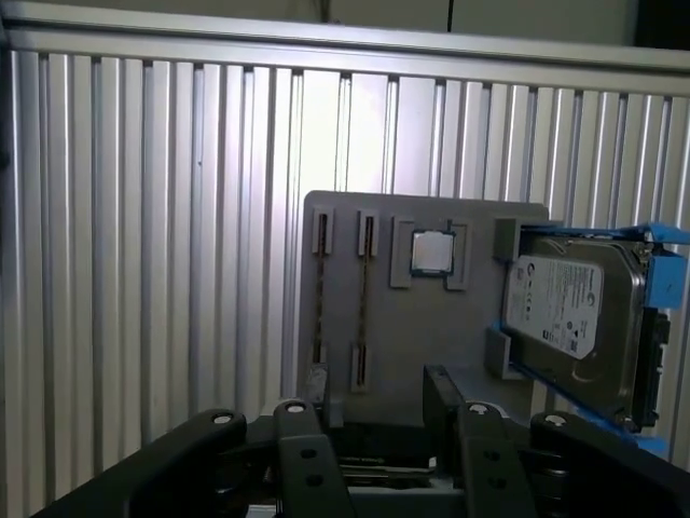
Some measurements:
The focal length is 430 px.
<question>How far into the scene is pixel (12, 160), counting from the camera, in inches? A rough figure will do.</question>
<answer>13 in.</answer>
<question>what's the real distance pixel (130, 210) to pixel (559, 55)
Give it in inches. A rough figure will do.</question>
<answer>15 in.</answer>
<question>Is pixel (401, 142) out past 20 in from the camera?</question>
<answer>Nope.</answer>
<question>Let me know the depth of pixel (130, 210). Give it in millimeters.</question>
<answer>344 mm.</answer>
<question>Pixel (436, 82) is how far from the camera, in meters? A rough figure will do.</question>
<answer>0.35 m.</answer>
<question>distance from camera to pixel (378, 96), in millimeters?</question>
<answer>345 mm.</answer>
